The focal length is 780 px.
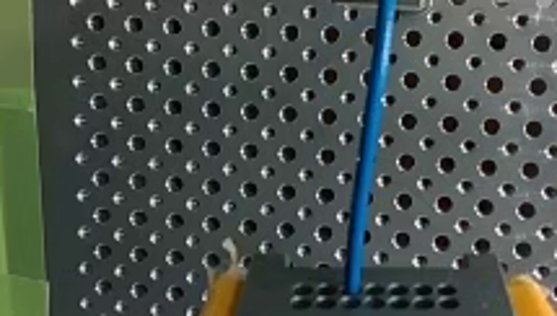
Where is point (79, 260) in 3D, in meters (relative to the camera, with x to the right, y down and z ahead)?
(-0.107, 0.056, 0.435)

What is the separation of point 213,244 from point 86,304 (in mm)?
84

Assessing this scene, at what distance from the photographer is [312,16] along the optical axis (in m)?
0.386

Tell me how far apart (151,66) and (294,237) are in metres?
0.112

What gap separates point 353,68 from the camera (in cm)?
37.8

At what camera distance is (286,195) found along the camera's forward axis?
0.402 meters

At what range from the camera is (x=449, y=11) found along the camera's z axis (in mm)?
362

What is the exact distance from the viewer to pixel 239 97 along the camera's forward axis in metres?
0.396

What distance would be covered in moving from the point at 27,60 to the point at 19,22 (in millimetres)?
20

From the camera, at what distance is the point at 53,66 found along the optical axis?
0.419 m

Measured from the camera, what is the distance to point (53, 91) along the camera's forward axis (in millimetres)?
422

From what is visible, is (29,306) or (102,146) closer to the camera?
(102,146)

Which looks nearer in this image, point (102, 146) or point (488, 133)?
point (488, 133)

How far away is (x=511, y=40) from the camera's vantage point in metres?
0.357

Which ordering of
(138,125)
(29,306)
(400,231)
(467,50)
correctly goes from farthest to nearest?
(29,306), (138,125), (400,231), (467,50)

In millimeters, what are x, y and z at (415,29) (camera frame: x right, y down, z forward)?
(65, -61, 367)

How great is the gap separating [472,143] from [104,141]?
191mm

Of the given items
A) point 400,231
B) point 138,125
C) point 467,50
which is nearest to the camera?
point 467,50

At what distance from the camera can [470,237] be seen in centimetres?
37.7

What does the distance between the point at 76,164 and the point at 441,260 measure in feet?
0.648

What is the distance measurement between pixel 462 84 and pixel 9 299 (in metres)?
0.275

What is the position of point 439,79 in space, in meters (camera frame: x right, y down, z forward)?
(0.077, -0.038, 0.369)

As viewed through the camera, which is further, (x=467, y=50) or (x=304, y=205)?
(x=304, y=205)
